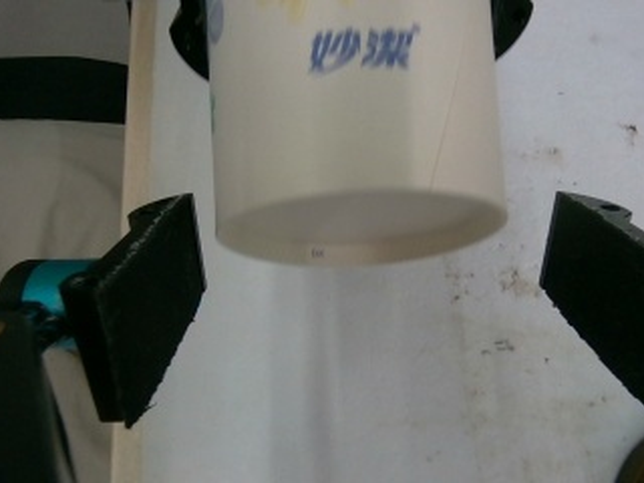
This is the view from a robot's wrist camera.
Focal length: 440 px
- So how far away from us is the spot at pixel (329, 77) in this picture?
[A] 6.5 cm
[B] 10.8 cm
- A
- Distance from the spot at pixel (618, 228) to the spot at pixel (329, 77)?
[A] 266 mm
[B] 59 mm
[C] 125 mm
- B
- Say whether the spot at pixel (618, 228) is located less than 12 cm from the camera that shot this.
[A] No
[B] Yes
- B
